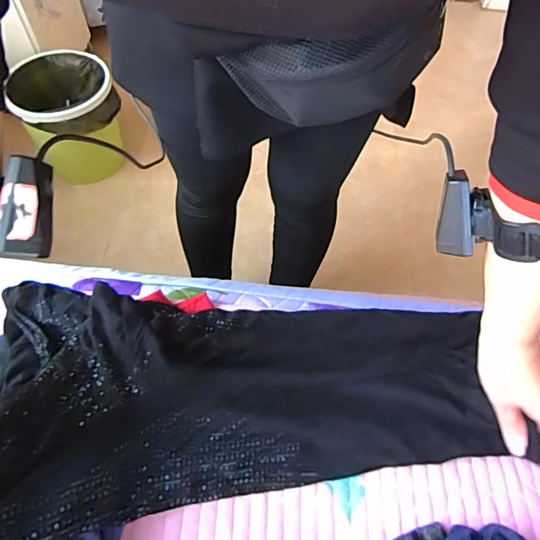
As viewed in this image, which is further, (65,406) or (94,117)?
(94,117)

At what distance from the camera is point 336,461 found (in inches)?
17.68

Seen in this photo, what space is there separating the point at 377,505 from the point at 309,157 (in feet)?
1.41

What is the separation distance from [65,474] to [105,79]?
926 millimetres

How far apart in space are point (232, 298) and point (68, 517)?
0.818 feet

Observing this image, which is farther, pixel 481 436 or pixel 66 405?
pixel 481 436

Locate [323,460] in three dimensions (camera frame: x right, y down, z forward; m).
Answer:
(0.050, 0.174, 0.448)

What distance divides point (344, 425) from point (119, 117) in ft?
3.49

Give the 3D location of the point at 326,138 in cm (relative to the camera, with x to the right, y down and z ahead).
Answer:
(8.1, -18.8, 61.7)

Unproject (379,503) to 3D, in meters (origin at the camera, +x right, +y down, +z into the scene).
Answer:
(0.101, 0.209, 0.444)

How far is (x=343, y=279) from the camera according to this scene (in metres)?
1.12

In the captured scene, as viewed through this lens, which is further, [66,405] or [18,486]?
[66,405]

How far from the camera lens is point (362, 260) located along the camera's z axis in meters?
1.14

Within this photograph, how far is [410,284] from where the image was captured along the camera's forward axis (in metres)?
1.11

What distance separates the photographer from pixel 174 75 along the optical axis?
18.48 inches

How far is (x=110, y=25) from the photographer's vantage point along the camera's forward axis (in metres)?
0.47

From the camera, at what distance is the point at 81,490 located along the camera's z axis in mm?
378

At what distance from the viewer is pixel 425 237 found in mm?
1159

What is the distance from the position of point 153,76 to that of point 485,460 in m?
0.53

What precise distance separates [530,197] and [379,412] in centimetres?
24.9

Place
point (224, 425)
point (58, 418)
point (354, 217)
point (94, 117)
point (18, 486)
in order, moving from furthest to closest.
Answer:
point (354, 217)
point (94, 117)
point (224, 425)
point (58, 418)
point (18, 486)

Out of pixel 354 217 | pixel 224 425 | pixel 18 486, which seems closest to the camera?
pixel 18 486

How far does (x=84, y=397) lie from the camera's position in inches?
16.80
